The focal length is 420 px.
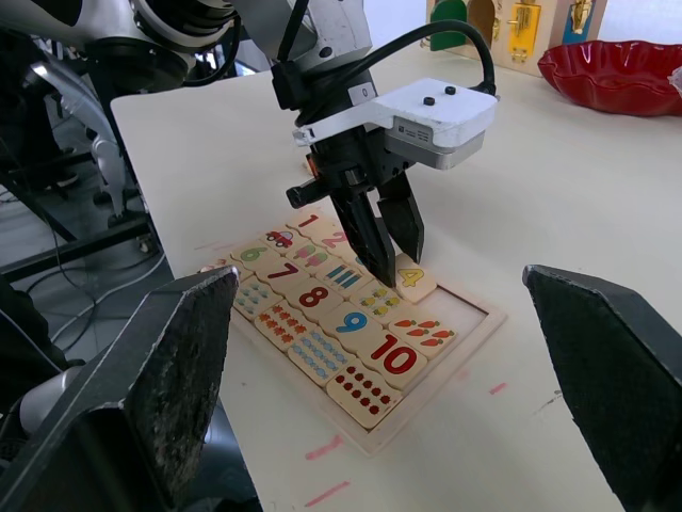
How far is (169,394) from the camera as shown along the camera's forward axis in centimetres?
6.5

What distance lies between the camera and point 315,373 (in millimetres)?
240

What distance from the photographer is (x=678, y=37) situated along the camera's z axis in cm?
67.9

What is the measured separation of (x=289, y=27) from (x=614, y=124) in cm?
44.2

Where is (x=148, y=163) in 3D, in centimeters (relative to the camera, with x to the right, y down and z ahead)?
(-22.9, -10.6, 49.1)

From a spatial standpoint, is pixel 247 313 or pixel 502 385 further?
pixel 247 313

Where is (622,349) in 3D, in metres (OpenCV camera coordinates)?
(0.046, 0.016, 0.067)

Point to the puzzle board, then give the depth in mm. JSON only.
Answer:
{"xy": [468, 344], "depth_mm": 251}

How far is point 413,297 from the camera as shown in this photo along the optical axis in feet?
0.926

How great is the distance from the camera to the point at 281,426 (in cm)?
21.9

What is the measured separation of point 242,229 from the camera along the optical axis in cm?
36.7

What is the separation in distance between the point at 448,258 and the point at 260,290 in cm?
14.2

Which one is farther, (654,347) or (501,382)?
(501,382)

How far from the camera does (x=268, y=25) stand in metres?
0.222

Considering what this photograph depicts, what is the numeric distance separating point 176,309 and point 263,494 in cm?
16.1

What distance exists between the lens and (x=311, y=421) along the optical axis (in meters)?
0.219

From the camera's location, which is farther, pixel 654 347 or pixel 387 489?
pixel 387 489
